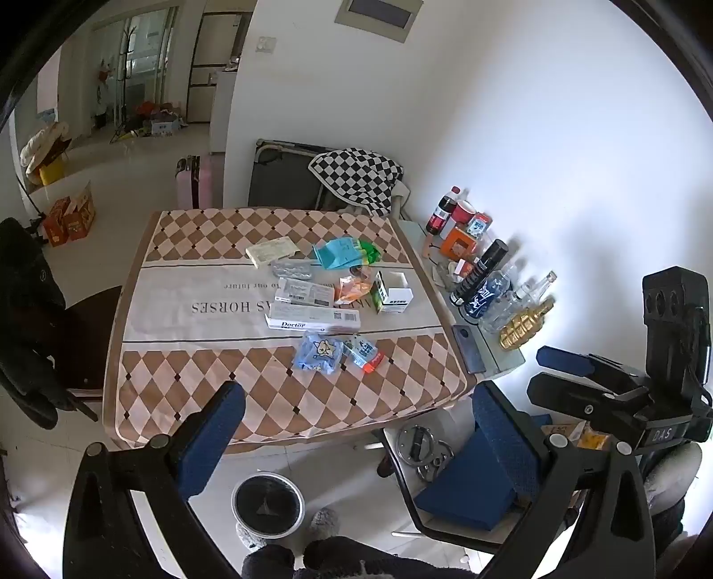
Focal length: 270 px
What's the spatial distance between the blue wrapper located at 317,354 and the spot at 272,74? 130.7 cm
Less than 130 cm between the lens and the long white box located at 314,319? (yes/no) yes
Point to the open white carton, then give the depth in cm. 397,292, 66.4 cm
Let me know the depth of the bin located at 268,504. 81.4 cm
